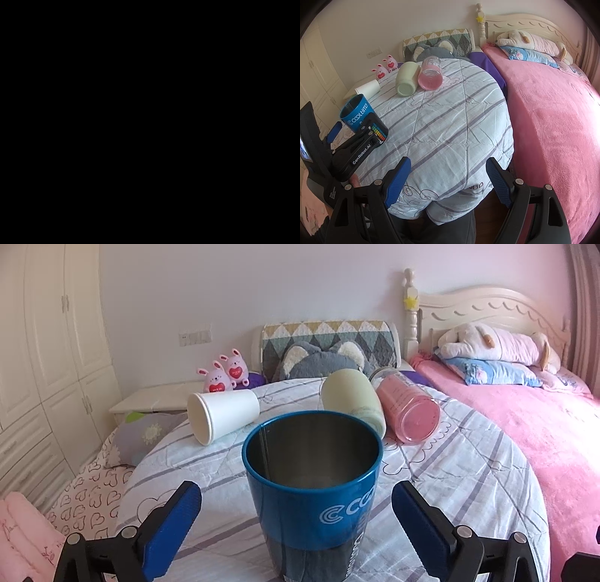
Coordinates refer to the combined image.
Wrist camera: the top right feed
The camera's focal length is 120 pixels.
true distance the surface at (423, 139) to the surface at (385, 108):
18 cm
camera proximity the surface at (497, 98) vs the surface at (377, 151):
the surface at (377, 151)
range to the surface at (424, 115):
25 cm
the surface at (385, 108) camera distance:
30 cm
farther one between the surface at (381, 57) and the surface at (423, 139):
the surface at (381, 57)
